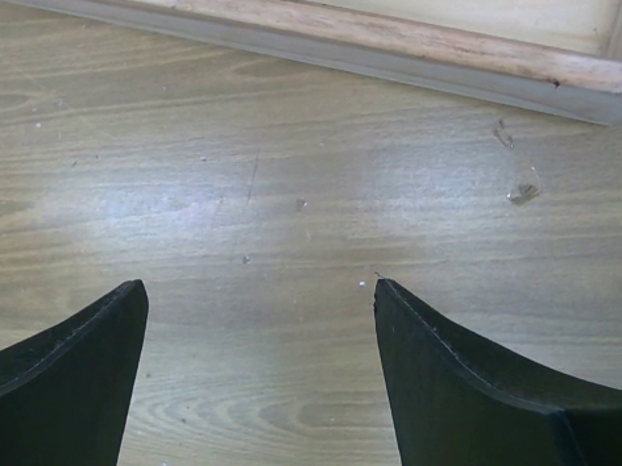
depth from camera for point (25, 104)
0.337 m
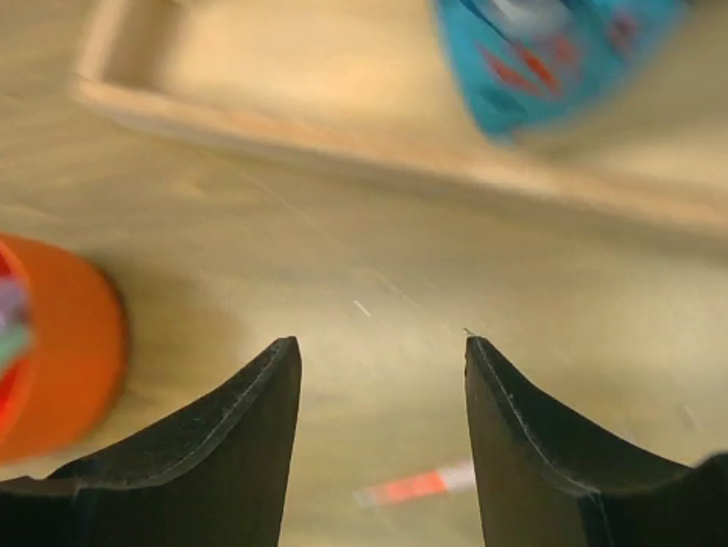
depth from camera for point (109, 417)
0.436 m
